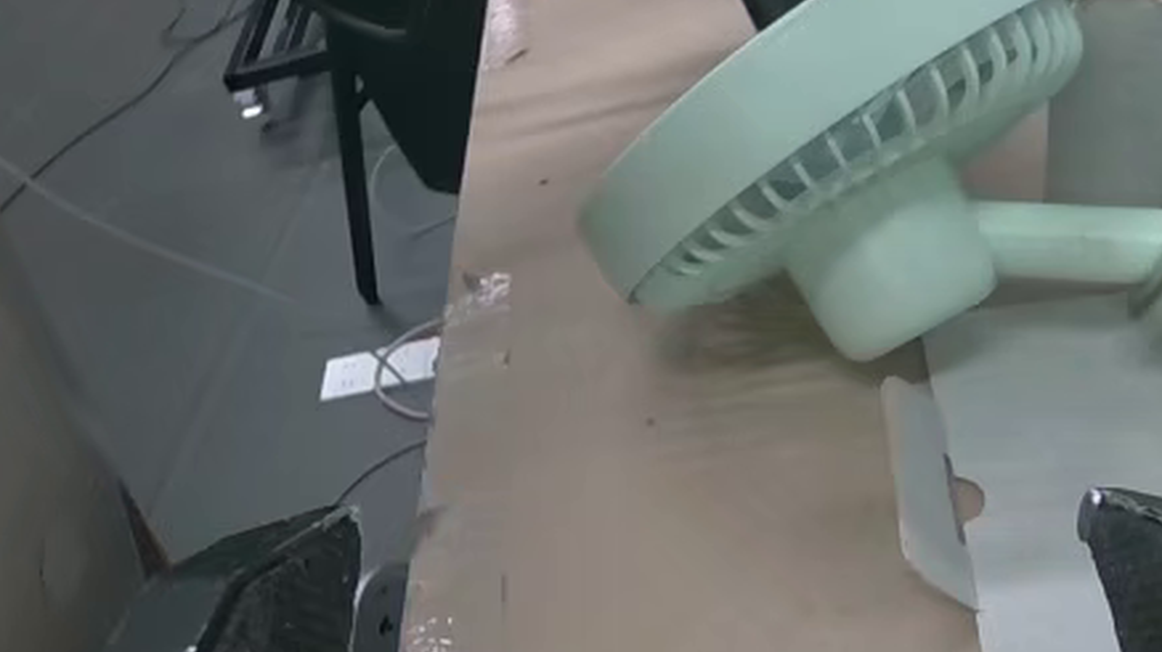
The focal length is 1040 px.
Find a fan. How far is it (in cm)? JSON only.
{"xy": [802, 165], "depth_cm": 23.0}
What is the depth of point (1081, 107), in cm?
28.1
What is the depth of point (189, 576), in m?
0.075
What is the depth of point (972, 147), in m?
0.254
